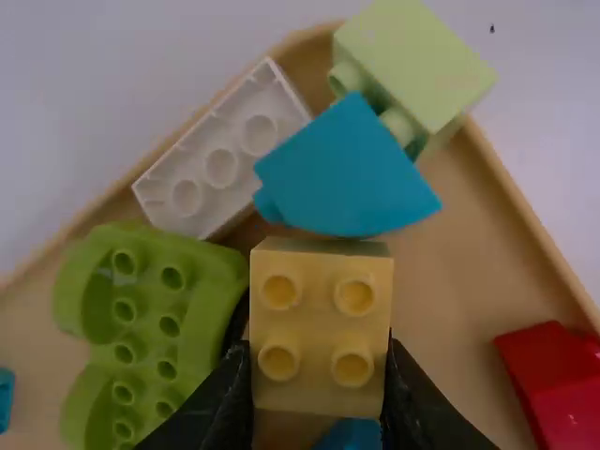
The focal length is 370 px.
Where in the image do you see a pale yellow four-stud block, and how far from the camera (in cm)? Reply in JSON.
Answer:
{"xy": [321, 323], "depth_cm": 8.6}

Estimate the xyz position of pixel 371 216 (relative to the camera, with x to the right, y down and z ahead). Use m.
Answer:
(0.015, -0.003, 0.087)

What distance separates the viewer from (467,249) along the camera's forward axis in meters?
0.11

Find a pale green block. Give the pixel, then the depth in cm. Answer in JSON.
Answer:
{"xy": [412, 65], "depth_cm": 8.0}

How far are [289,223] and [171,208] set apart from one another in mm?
49

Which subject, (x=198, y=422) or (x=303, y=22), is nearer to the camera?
(x=198, y=422)

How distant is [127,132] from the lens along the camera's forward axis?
14.0 cm

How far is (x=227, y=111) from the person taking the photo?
0.11m

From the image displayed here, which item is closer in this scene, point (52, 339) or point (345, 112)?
point (345, 112)

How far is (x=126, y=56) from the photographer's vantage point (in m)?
0.14

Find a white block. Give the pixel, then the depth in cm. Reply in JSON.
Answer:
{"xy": [225, 155], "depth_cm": 11.4}

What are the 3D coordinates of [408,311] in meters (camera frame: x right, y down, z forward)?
(0.033, 0.028, 0.121)

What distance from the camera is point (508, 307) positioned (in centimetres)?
11.4

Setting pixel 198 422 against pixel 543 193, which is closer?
pixel 198 422

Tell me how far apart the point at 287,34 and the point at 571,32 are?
3.25 inches

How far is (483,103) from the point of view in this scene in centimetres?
10.9

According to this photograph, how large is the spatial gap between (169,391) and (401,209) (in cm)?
9.4

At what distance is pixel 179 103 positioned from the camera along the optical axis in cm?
13.3

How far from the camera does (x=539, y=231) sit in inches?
4.11

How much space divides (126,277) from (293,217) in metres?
0.06
